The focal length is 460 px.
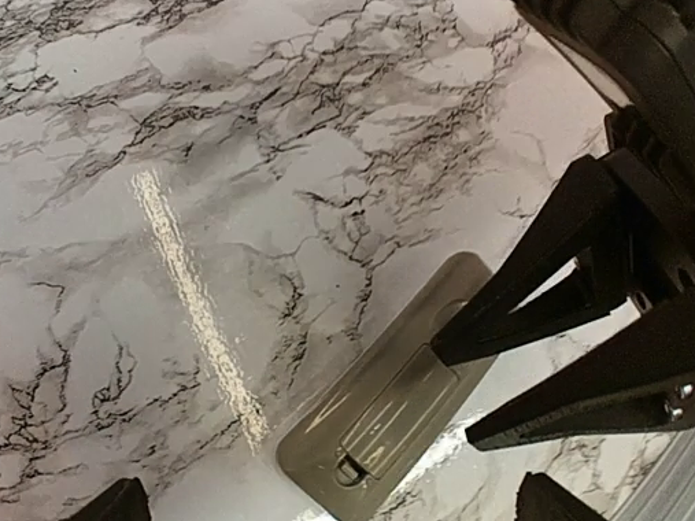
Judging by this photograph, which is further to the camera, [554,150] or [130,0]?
[554,150]

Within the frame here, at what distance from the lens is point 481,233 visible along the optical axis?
0.241 metres

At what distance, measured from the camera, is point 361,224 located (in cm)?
21.8

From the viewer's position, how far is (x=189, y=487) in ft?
0.534

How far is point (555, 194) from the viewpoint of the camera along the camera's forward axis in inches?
5.36

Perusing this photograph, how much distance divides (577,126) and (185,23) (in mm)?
267

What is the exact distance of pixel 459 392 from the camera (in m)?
0.189

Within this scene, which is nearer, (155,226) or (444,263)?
(155,226)

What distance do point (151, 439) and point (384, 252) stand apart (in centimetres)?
13.3

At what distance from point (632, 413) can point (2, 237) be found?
0.251 metres

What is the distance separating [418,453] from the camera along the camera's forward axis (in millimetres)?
179

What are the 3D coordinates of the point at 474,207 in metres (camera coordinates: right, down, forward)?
(0.069, -0.029, 0.244)

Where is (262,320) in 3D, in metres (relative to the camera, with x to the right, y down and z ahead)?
(-0.036, 0.025, 0.191)

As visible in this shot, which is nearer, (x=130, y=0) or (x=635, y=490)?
(x=130, y=0)

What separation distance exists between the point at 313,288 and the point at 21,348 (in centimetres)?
12.9

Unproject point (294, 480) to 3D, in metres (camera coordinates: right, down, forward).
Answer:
(-0.020, 0.084, 0.162)

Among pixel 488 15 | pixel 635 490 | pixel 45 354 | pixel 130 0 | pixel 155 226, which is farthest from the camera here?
pixel 488 15

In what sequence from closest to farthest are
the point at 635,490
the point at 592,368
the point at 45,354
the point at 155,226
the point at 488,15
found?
the point at 592,368, the point at 45,354, the point at 155,226, the point at 635,490, the point at 488,15

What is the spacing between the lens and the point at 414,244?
0.737 ft

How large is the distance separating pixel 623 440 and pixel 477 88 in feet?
0.789

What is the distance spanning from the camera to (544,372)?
0.764ft

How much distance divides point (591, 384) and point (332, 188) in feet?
0.487

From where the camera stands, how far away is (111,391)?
163 mm
